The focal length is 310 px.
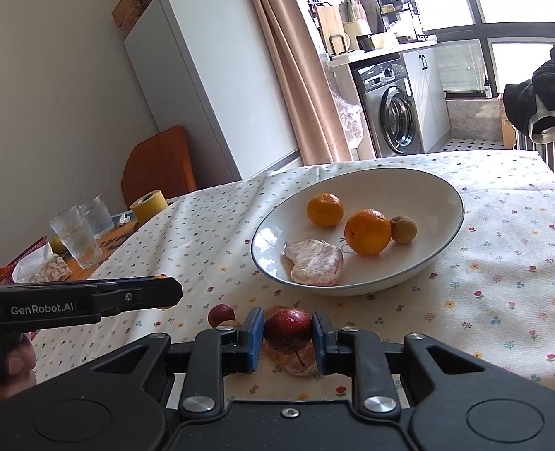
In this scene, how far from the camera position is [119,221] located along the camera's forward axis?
739mm

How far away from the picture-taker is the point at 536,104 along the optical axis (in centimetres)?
70.8

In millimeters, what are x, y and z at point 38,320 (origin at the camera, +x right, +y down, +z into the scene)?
(-112, 42, 107)

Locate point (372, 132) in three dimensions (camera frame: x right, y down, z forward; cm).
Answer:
(52.6, -52.9, 162.6)

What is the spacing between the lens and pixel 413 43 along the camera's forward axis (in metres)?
1.844

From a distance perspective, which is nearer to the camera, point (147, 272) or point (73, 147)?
point (147, 272)

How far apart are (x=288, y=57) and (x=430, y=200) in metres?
1.113

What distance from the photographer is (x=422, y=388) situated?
63 mm

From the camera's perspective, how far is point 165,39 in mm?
980

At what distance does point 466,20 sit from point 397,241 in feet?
8.934

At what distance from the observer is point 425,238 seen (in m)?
0.262

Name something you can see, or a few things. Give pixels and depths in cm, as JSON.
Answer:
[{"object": "pinkish plastic-wrapped fruit", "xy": [316, 262], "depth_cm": 25.2}, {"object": "small dark red round fruit", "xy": [221, 315], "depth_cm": 25.8}, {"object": "little tan-brown round fruit", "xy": [403, 229], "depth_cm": 26.4}, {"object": "smaller round orange mandarin", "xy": [325, 210], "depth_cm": 33.1}, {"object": "dark red apple", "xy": [287, 330], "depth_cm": 11.8}]

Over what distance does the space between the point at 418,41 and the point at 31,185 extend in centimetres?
275.0

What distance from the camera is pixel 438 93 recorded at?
2156mm

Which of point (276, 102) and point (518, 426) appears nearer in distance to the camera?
point (518, 426)

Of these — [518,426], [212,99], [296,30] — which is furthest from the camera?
[296,30]

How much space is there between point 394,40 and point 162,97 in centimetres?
157.3

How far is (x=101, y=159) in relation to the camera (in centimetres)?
127.7
